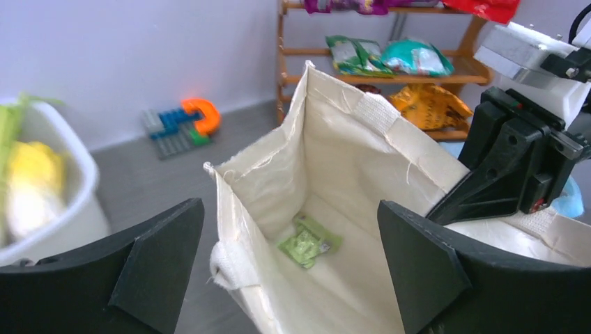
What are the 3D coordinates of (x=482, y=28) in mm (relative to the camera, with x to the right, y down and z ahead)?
(448, -333, 712)

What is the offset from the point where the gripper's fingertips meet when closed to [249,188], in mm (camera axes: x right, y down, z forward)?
(-42, 3, 151)

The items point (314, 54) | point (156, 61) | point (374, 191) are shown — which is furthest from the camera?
point (314, 54)

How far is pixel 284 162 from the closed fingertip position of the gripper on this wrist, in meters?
0.167

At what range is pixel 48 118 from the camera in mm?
520

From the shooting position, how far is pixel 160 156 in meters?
0.672

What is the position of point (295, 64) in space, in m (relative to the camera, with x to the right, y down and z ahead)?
(0.001, -0.256, 0.743)

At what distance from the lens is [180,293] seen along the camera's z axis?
0.391 feet

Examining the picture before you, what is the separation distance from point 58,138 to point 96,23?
21.9 centimetres

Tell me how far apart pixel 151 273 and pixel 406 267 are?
3.50 inches

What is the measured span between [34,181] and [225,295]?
0.381m

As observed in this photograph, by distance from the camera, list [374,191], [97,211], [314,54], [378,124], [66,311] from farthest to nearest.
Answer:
[314,54], [97,211], [374,191], [378,124], [66,311]

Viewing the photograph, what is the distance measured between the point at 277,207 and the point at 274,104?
1.671 feet

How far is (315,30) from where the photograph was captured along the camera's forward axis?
81.6cm

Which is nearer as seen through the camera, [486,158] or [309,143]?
[486,158]

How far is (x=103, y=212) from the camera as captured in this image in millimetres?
524

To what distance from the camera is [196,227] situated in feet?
0.451

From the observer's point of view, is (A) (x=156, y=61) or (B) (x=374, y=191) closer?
(B) (x=374, y=191)

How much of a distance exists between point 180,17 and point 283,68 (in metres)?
0.232

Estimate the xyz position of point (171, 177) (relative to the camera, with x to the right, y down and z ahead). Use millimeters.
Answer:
(-263, 21, 634)

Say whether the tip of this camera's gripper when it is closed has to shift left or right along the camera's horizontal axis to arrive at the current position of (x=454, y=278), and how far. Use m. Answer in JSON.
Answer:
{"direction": "right", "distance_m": 0.045}

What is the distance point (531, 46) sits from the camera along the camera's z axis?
0.575 ft

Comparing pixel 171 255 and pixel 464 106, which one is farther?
pixel 464 106

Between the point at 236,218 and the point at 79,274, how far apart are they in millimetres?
177

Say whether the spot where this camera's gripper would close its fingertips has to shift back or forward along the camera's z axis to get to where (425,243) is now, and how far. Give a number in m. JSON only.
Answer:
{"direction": "back", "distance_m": 0.054}

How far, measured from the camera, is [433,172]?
0.268m

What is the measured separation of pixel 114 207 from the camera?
0.574 m
